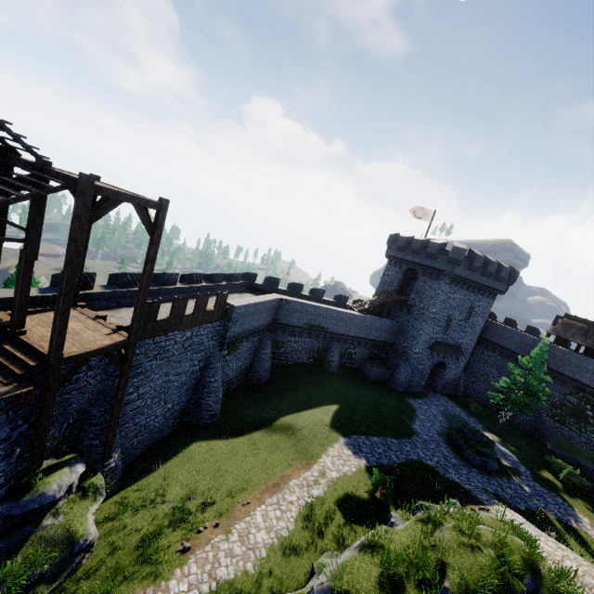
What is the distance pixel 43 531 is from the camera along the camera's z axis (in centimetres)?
1030

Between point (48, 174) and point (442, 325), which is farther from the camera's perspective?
point (442, 325)

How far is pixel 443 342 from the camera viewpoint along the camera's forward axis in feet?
115

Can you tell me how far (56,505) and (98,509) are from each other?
259cm

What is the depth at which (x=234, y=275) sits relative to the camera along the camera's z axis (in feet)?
91.6

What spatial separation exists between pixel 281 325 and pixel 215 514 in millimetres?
17676

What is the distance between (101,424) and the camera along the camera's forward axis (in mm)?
13430

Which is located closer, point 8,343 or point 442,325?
point 8,343

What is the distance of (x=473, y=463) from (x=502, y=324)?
23.4 m

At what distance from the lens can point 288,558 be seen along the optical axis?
1220cm

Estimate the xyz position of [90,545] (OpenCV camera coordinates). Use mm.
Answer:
(-7665, 9215, 11023)

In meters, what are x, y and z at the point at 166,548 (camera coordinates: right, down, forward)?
(-5.08, 9.81, 11.56)

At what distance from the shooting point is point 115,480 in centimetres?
1430

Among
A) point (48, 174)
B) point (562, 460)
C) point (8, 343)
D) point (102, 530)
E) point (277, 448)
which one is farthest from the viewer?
point (562, 460)

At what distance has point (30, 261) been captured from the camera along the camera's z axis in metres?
9.89

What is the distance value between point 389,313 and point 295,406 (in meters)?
17.3

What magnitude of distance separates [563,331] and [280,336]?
32218 mm

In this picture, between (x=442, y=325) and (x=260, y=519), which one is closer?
(x=260, y=519)

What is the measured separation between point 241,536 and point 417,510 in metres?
9.05

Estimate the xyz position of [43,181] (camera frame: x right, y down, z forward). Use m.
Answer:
(-8.00, -3.64, 9.36)

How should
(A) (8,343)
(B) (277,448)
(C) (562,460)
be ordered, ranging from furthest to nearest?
(C) (562,460) → (B) (277,448) → (A) (8,343)

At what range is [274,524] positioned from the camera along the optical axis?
528 inches

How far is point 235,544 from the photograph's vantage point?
12102 mm
